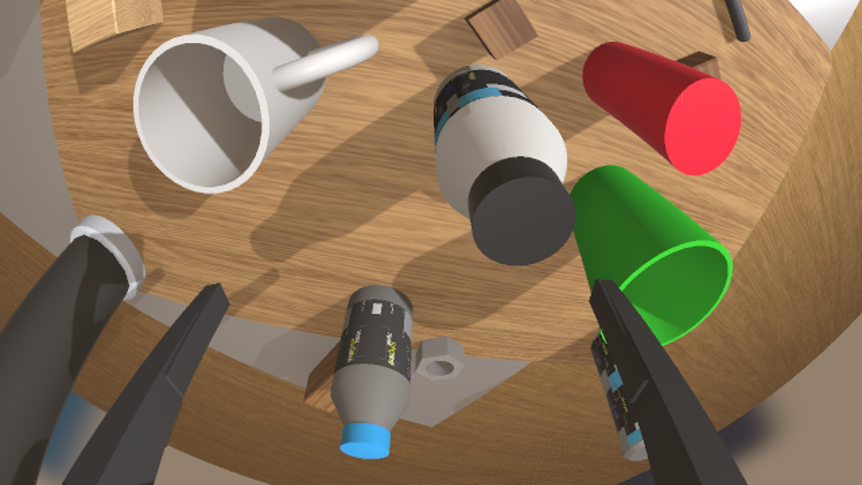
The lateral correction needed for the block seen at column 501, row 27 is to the right.
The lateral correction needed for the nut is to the right.
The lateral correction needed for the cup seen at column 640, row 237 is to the right.
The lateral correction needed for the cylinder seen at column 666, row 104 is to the right.
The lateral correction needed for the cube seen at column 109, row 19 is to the left.
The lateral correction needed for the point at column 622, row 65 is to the right.
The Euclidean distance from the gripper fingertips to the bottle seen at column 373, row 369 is 13.9 centimeters.
